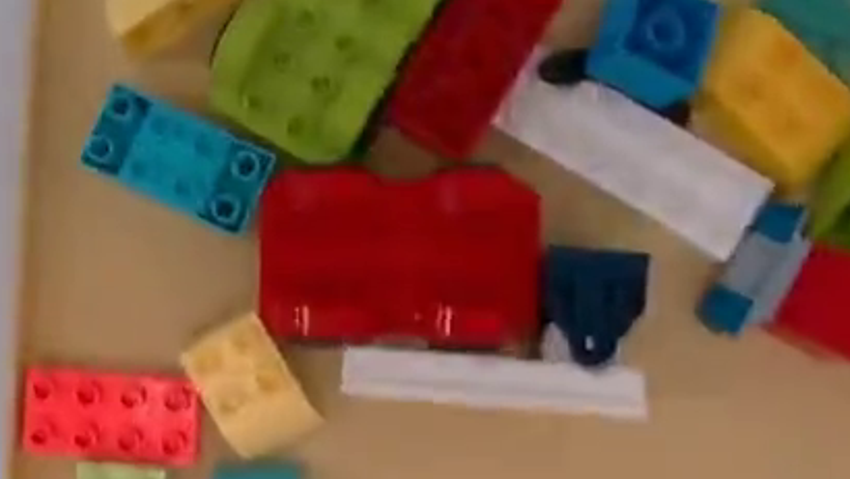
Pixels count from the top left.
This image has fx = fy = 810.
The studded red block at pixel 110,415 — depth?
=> about 29.4 centimetres
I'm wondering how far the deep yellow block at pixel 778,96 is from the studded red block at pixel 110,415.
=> about 25.6 centimetres
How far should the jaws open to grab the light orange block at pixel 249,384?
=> about 3.3 centimetres
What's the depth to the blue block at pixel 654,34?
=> about 26.3 centimetres
